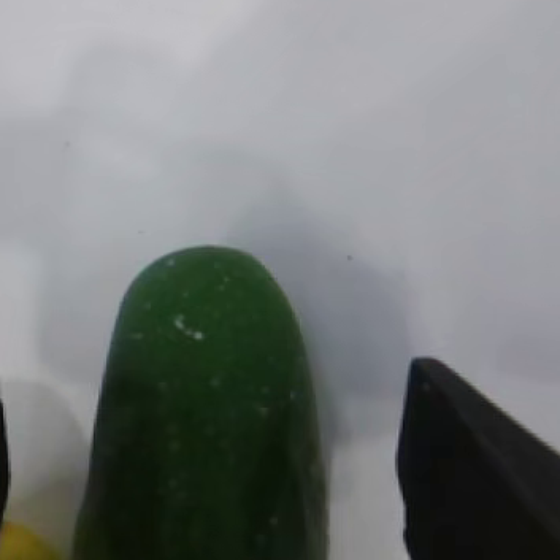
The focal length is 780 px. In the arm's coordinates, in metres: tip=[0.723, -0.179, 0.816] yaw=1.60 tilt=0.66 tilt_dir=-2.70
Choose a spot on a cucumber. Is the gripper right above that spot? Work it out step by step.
Cucumber: at (202, 456)
Going straight down, the gripper lands at: (198, 415)
Offset right in the image ≈ 0.002 m
Offset up in the image ≈ -0.005 m
Image right, in the arm's axes = (cos(yaw), sin(yaw)) = (cos(1.60), sin(1.60)) = (-0.029, 1.000)
Image up, in the arm's axes = (-sin(yaw), cos(yaw)) = (-1.000, -0.029)
Move = offset right × image right + offset up × image up = 0.002 × (-0.029, 1.000) + (-0.005) × (-1.000, -0.029) = (0.005, 0.002) m
Goal = tip + move = (0.723, -0.179) + (0.005, 0.002) = (0.728, -0.177) m
Distance to move = √(0.005² + 0.002²) = 0.005 m
Lined up (within 0.02 m)? 0.005 < 0.02, so yes
